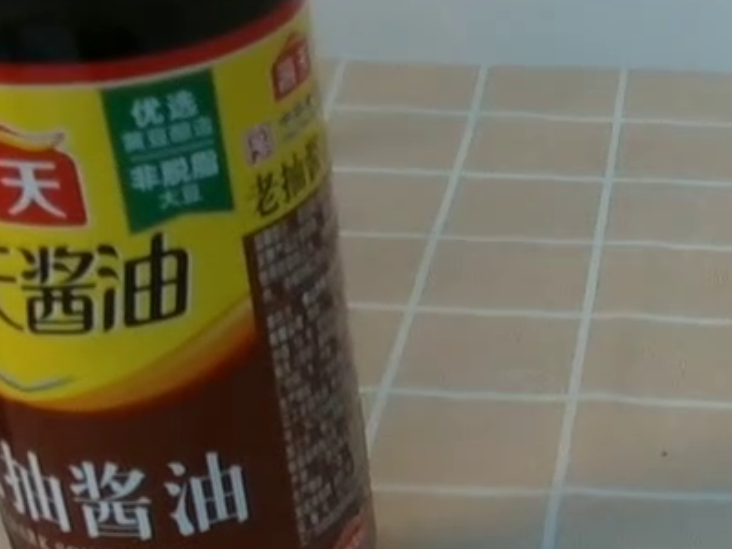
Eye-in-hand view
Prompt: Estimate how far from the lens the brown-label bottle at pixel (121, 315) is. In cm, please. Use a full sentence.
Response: Looking through the camera, the brown-label bottle at pixel (121, 315) is about 27.2 cm away.

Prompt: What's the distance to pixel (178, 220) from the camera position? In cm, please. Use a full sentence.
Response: The camera sees pixel (178, 220) at a depth of 26.6 cm.

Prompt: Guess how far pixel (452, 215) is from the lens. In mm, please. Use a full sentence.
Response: Along the camera's viewing axis, pixel (452, 215) is 533 mm out.

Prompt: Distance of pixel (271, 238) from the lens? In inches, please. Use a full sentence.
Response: The estimated depth of pixel (271, 238) from the camera is 10.9 in.

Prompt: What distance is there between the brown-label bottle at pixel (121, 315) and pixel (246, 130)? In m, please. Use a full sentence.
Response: Measured point to point, the brown-label bottle at pixel (121, 315) and pixel (246, 130) are 0.035 m apart.

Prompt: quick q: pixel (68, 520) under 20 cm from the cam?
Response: No.

